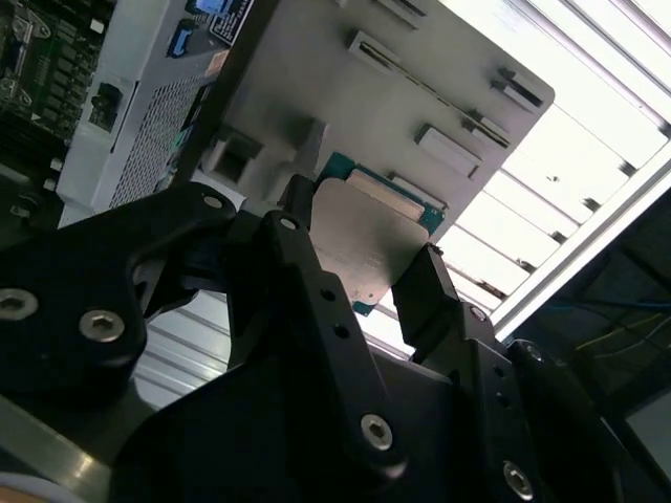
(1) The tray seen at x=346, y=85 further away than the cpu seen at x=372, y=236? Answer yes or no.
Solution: yes
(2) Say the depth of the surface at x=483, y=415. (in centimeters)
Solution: approximately 7.6 cm
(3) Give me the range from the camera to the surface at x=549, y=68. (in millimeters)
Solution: approximately 316 mm
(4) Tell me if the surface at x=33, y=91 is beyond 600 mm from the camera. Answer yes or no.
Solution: no
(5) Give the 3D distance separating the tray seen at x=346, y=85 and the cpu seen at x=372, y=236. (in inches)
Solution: approximately 8.5 in
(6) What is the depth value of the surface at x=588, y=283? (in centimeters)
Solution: approximately 130.0 cm
